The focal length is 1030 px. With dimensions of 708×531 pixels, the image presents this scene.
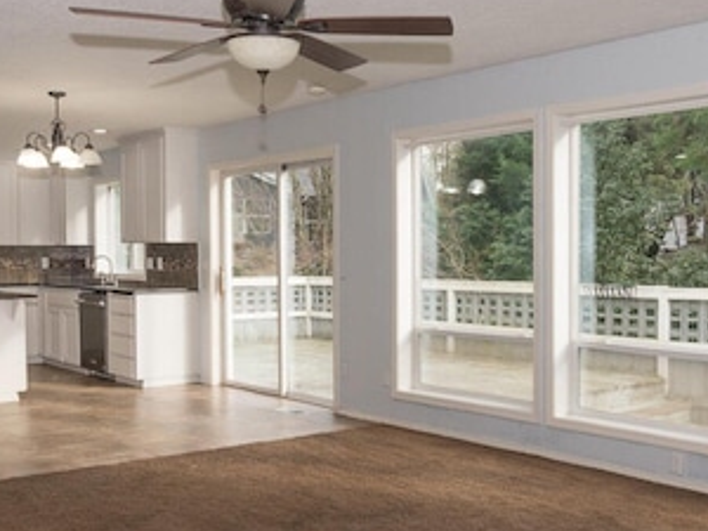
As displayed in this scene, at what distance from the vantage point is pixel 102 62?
647 cm

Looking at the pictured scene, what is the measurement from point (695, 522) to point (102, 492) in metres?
3.01

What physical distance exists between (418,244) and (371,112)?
1.03m

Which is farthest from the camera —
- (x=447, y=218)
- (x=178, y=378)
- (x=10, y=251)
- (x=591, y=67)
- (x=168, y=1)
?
(x=10, y=251)

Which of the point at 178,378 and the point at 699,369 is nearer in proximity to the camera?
the point at 699,369

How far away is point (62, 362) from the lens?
11035 mm

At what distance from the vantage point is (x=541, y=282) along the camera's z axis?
632cm

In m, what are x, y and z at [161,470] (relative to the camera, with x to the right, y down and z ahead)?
(-1.12, 1.19, 5.93)

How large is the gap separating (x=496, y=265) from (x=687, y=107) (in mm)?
1746

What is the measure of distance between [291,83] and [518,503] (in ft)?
11.5

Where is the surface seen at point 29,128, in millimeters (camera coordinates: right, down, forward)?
(-2955, -1233, 9579)

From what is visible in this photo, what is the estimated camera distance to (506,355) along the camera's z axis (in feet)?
22.4

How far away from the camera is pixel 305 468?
6013 mm

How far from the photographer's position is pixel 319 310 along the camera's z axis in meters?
8.51

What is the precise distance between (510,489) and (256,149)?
457cm

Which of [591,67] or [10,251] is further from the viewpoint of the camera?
[10,251]

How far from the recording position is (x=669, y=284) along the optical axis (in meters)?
5.85

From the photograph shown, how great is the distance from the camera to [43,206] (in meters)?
12.0

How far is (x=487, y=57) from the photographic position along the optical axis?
20.9ft

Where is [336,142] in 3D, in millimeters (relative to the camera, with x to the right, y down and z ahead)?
(-134, -932, 8025)

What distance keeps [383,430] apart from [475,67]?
2559mm

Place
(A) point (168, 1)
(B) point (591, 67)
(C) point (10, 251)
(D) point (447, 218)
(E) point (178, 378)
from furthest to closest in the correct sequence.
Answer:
1. (C) point (10, 251)
2. (E) point (178, 378)
3. (D) point (447, 218)
4. (B) point (591, 67)
5. (A) point (168, 1)

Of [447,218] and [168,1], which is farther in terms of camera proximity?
[447,218]
